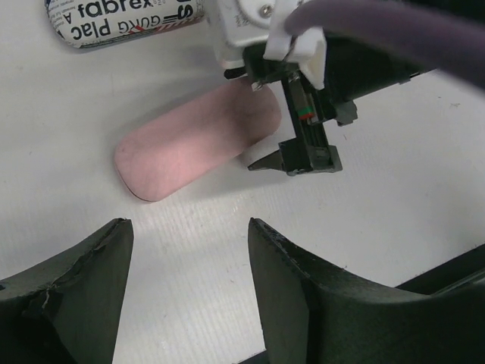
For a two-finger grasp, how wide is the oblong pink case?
around 2.5 in
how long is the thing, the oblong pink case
around 6.2 in
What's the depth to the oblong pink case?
around 11.4 in
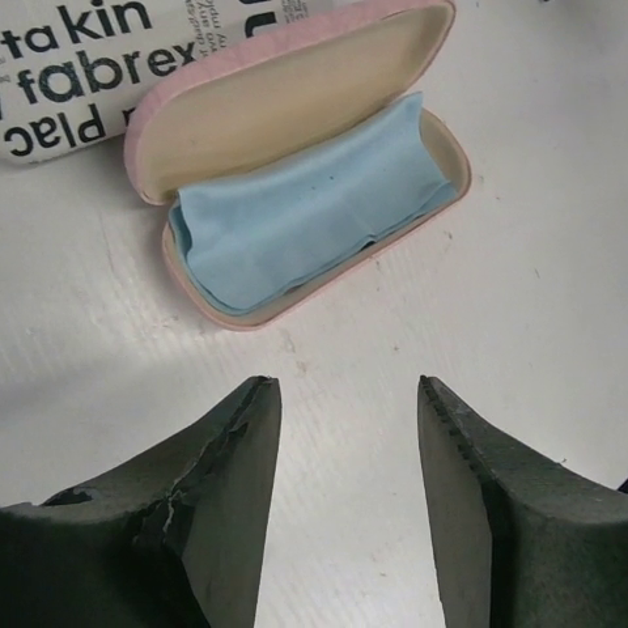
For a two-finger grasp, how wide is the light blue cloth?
around 2.0 in
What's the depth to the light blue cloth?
around 9.8 in
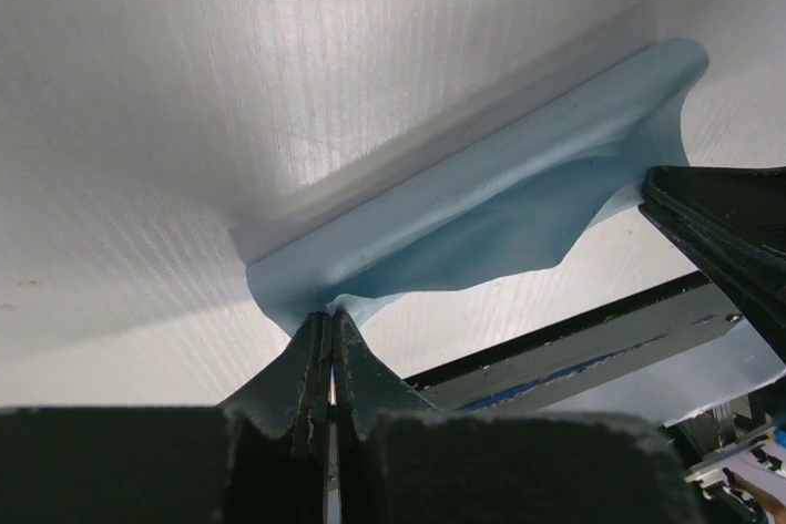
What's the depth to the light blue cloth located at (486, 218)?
around 6.0 in
